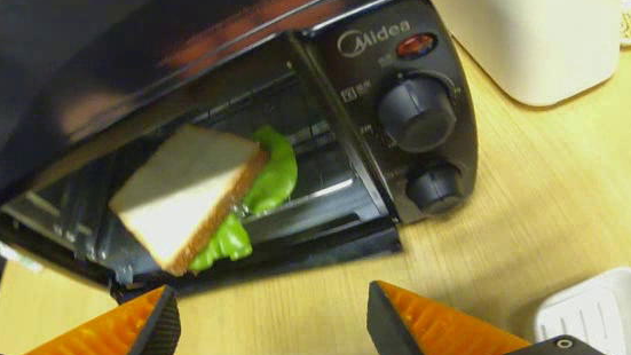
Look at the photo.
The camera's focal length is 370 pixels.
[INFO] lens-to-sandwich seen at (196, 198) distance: 8.5 inches
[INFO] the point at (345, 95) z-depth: 5.7 inches
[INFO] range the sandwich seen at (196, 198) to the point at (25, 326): 16.5 inches
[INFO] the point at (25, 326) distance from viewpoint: 14.2 inches
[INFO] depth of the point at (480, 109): 11.6 inches
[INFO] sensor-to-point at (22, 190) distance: 6.7 inches
